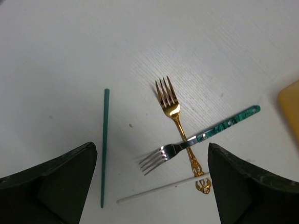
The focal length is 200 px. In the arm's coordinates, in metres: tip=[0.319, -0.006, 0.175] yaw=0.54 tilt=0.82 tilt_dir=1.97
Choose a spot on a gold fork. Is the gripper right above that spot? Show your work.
Gold fork: at (175, 115)
Where the gripper would land: (140, 127)
Error right in the picture ~ 0.054 m
Error up in the picture ~ 0.019 m
Picture right, in the arm's axes = (cos(yaw), sin(yaw)) = (cos(0.54), sin(0.54)) = (0.858, 0.514)
Picture up, in the arm's axes = (-sin(yaw), cos(yaw)) = (-0.514, 0.858)
Move = error right * picture right + error up * picture up = 0.054 * (0.858, 0.514) + 0.019 * (-0.514, 0.858) = (0.037, 0.044) m
Target = tip + move = (0.319, -0.006) + (0.037, 0.044) = (0.356, 0.038) m
Distance to move = sqrt(0.037**2 + 0.044**2) = 0.057 m
Lined up (within 0.02 m)? 0.057 >= 0.02, so no
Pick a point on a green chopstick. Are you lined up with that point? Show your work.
Green chopstick: at (105, 143)
Where the gripper would land: (140, 127)
Error right in the picture ~ -0.054 m
Error up in the picture ~ -0.025 m
Picture right, in the arm's axes = (cos(yaw), sin(yaw)) = (cos(0.54), sin(0.54)) = (0.858, 0.514)
Picture up, in the arm's axes = (-sin(yaw), cos(yaw)) = (-0.514, 0.858)
Move = error right * picture right + error up * picture up = -0.054 * (0.858, 0.514) + (-0.025) * (-0.514, 0.858) = (-0.033, -0.049) m
Target = tip + move = (0.319, -0.006) + (-0.033, -0.049) = (0.286, -0.055) m
Distance to move = sqrt((-0.033)**2 + (-0.049)**2) = 0.059 m
Lined up (within 0.02 m)? 0.059 >= 0.02, so no
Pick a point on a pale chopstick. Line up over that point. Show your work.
Pale chopstick: at (157, 190)
Where the gripper would land: (140, 127)
Error right in the picture ~ 0.027 m
Error up in the picture ~ -0.104 m
Picture right, in the arm's axes = (cos(yaw), sin(yaw)) = (cos(0.54), sin(0.54)) = (0.858, 0.514)
Picture up, in the arm's axes = (-sin(yaw), cos(yaw)) = (-0.514, 0.858)
Move = error right * picture right + error up * picture up = 0.027 * (0.858, 0.514) + (-0.104) * (-0.514, 0.858) = (0.077, -0.075) m
Target = tip + move = (0.319, -0.006) + (0.077, -0.075) = (0.396, -0.081) m
Distance to move = sqrt(0.077**2 + (-0.075)**2) = 0.107 m
Lined up already (within 0.02 m)? 0.107 >= 0.02, so no
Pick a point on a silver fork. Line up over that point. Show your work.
Silver fork: at (175, 149)
Where the gripper would land: (140, 127)
Error right in the picture ~ 0.056 m
Error up in the picture ~ -0.036 m
Picture right, in the arm's axes = (cos(yaw), sin(yaw)) = (cos(0.54), sin(0.54)) = (0.858, 0.514)
Picture up, in the arm's axes = (-sin(yaw), cos(yaw)) = (-0.514, 0.858)
Move = error right * picture right + error up * picture up = 0.056 * (0.858, 0.514) + (-0.036) * (-0.514, 0.858) = (0.067, -0.002) m
Target = tip + move = (0.319, -0.006) + (0.067, -0.002) = (0.386, -0.008) m
Distance to move = sqrt(0.067**2 + (-0.002)**2) = 0.067 m
Lined up already (within 0.02 m)? 0.067 >= 0.02, so no
